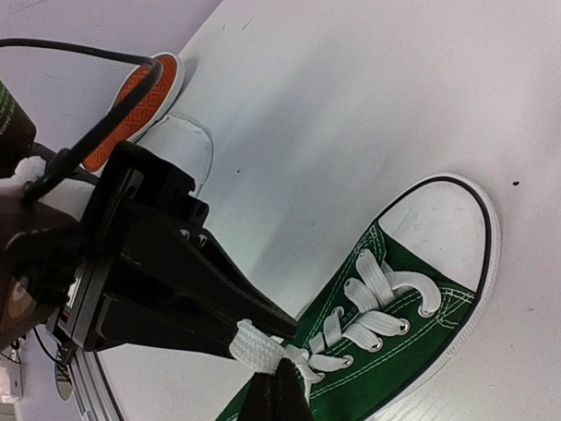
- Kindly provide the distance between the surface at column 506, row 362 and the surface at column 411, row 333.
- 7.2 cm
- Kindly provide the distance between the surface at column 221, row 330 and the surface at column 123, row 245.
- 5.4 cm
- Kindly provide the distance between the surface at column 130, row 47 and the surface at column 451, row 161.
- 54.2 cm
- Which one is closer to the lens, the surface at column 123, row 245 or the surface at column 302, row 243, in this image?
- the surface at column 123, row 245
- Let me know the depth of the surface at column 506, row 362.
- 14.4 cm
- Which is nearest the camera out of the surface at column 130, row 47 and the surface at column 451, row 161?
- the surface at column 451, row 161
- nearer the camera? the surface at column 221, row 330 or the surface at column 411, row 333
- the surface at column 221, row 330
